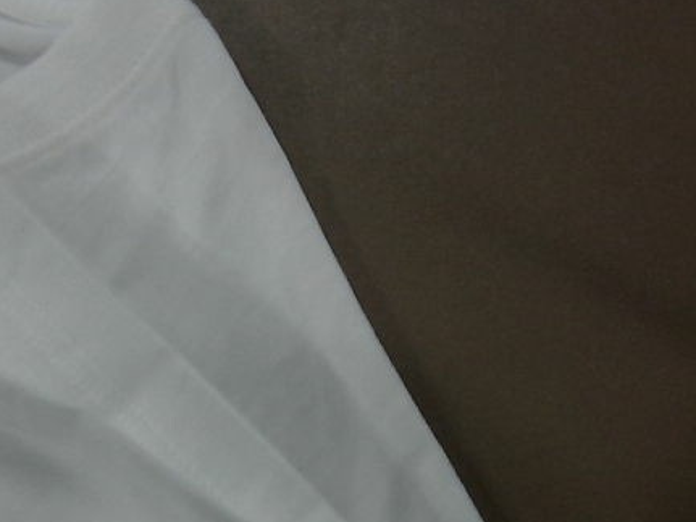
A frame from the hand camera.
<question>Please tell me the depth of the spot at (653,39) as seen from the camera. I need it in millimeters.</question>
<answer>171 millimeters</answer>
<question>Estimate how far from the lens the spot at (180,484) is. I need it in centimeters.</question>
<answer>17 centimeters</answer>
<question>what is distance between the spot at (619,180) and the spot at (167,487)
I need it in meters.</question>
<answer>0.12 meters</answer>
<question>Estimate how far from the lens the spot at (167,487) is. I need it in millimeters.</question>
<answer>172 millimeters</answer>
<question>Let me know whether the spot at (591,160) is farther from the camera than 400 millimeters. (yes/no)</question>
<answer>no</answer>
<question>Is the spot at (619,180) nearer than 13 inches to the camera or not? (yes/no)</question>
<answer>yes</answer>
